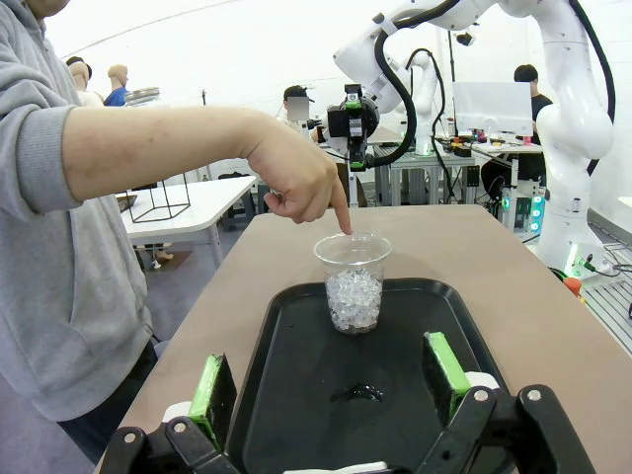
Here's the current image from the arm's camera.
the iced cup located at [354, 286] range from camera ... 399 millimeters
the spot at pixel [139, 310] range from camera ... 511 millimeters
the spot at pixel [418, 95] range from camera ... 2164 millimeters
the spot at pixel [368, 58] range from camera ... 673 millimeters
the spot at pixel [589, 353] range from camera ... 328 millimeters
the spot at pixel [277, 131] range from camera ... 325 millimeters
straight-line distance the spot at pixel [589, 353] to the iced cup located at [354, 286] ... 306 millimeters
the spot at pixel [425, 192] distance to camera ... 2640 millimeters
